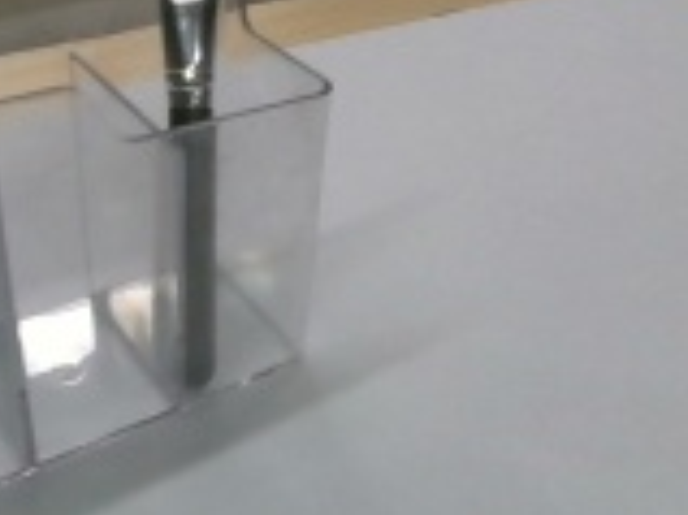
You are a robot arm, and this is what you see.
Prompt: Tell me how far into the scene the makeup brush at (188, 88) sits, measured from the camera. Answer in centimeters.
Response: Around 24.2 centimeters.

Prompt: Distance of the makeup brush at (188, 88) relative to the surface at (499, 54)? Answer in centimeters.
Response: About 26.0 centimeters.

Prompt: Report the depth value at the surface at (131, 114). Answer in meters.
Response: 0.216 meters from the camera.

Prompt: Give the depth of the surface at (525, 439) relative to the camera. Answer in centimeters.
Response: Depth: 25.5 centimeters.

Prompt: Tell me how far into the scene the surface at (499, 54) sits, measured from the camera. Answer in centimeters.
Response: Its depth is about 46.7 centimeters.

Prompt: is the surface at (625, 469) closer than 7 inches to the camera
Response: no

